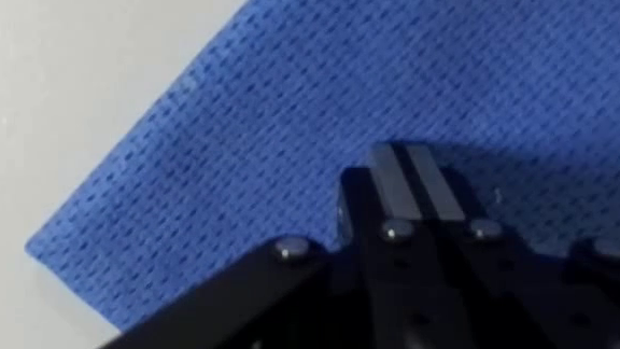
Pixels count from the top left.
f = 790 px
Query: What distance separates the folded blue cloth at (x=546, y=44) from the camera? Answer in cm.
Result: Around 16.4 centimetres.
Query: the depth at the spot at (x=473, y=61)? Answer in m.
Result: 0.165 metres.
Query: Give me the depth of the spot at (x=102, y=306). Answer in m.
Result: Depth: 0.187 metres.
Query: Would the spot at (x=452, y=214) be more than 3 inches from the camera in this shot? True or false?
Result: true
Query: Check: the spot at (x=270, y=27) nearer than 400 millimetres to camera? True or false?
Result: true
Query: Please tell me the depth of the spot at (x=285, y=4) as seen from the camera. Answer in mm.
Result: It's 162 millimetres away.
